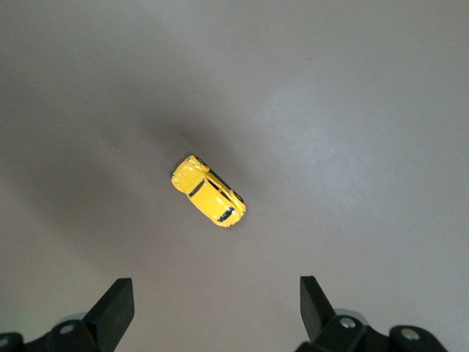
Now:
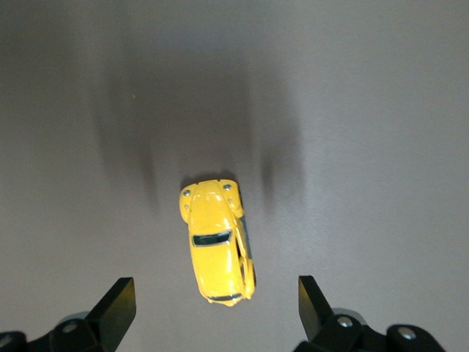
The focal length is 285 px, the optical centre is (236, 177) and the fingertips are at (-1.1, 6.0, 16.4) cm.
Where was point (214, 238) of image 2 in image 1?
[197, 187]
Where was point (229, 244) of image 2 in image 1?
[206, 184]
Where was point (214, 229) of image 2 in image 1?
[195, 183]
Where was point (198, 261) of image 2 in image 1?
[197, 202]
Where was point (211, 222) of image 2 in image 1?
[192, 181]
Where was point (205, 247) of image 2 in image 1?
[196, 194]
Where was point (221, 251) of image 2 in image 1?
[202, 190]
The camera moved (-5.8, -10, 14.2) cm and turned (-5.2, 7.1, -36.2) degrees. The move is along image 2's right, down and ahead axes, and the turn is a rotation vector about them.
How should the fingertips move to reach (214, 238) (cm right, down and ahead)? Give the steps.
Same point in image 1: (197, 187)
Lens distortion: small
Corrected for the turn = (197, 187) rotated by (5.2, -7.1, 36.2) degrees = (172, 126)
Shift in y = 126 - 238 = -112 px
Pixels from centre = 126 - 177 = -51 px
Depth = (focal length * move down - pixels from centre * move ahead) / shift = (285 * (-10) - (-51) * 14.2) / (-112) = (-2850 - (-724.2)) / (-112) = -2125.8 / (-112) = 19.0 cm
Right of the camera = (x - centre x) * depth / focal length = (214 - 236) * 19.0 / 285 = -1.5 cm
Down from the camera = (y - centre y) * depth / focal length = (238 - 177) * 19.0 / 285 = 4.1 cm
From the fingertips = (right, down, depth) - fingertips = (-1.5, 4.1, 19.0) - (-1.1, 6.0, 16.4) = (-0.4, -1.9, 2.6) cm
Would closing now pinch that exact spot? no
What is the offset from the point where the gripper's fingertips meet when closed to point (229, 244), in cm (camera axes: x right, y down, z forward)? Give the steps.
Same point in image 1: (206, 184)
Lens distortion: small
Corrected for the turn = (206, 184) rotated by (5.2, -7.1, 36.2) degrees = (181, 129)
Shift in y = 129 - 244 = -115 px
Pixels from centre = 129 - 177 = -48 px
Depth = (focal length * move down - pixels from centre * move ahead) / shift = (285 * (-10) - (-48) * 14.2) / (-115) = (-2850 - (-681.6)) / (-115) = -2168.4 / (-115) = 18.9 cm
Right of the camera = (x - centre x) * depth / focal length = (229 - 236) * 18.9 / 285 = -0.5 cm
Down from the camera = (y - centre y) * depth / focal length = (244 - 177) * 18.9 / 285 = 4.4 cm
From the fingertips = (right, down, depth) - fingertips = (-0.5, 4.4, 18.9) - (-1.1, 6.0, 16.4) = (0.6, -1.6, 2.5) cm
Would closing now pinch that exact spot? no
